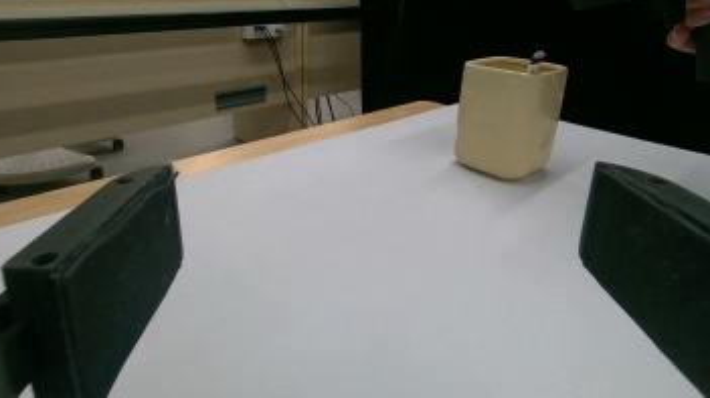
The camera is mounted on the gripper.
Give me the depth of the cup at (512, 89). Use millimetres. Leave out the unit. 403
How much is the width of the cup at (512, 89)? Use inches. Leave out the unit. 3.8
